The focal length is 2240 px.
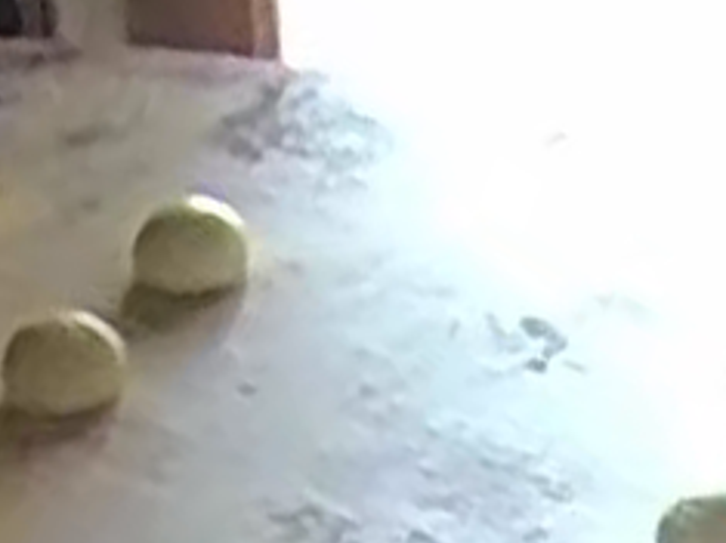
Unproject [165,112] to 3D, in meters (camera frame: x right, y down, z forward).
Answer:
(-0.073, -0.059, 0.836)

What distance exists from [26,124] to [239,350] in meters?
0.188

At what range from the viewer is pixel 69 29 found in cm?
92.8

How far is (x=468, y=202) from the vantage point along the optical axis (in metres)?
1.174

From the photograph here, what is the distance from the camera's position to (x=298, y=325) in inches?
26.84

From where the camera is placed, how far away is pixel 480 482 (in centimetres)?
59.6

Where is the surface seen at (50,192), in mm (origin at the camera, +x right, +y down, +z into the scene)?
(-106, -27, 778)

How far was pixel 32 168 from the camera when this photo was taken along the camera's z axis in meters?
0.789

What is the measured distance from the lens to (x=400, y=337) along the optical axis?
67.5 cm

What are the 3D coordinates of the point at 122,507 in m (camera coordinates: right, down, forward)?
(-0.063, 0.062, 0.605)

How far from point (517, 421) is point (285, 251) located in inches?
5.05

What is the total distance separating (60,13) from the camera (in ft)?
3.032

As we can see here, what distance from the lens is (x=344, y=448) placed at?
61.4 centimetres

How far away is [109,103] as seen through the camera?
2.747 feet
